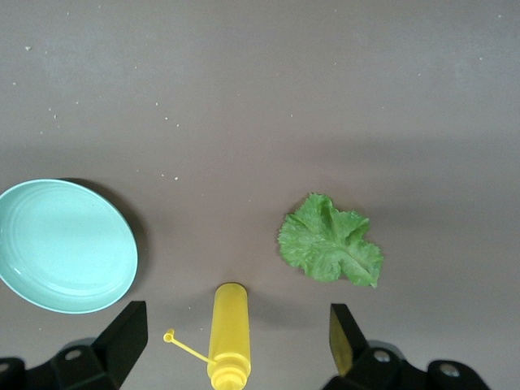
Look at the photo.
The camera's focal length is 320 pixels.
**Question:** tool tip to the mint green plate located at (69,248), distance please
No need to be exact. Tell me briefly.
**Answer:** 0.38 meters from the fingertips.

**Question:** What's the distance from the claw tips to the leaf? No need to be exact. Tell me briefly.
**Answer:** Around 0.28 meters, I'd say.

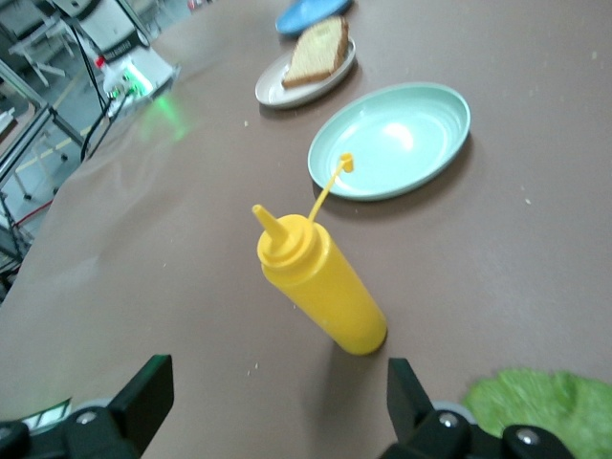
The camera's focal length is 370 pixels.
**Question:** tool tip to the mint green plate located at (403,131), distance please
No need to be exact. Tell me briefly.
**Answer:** 0.38 meters from the fingertips.

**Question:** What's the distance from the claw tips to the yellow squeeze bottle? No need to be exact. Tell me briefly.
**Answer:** Around 0.07 meters, I'd say.

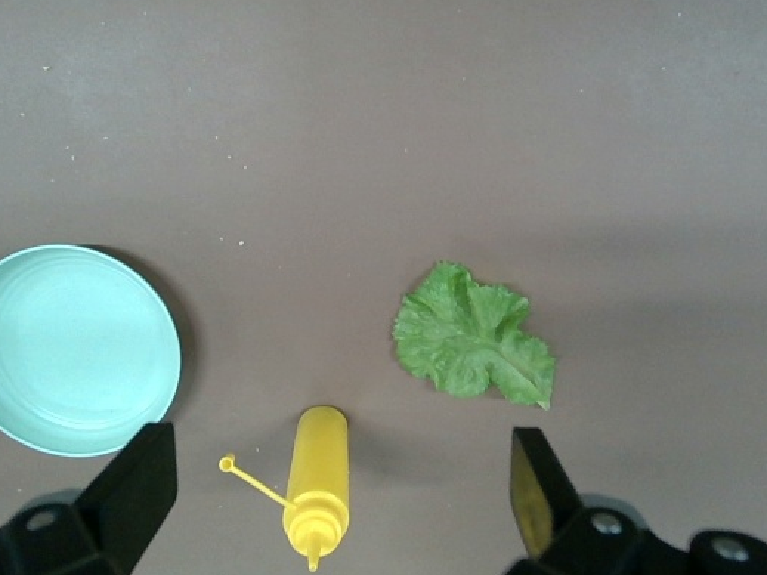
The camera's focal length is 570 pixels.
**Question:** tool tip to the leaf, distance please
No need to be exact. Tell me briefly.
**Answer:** 0.37 meters from the fingertips.

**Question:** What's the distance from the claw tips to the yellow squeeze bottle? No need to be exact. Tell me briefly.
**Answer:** Around 0.28 meters, I'd say.

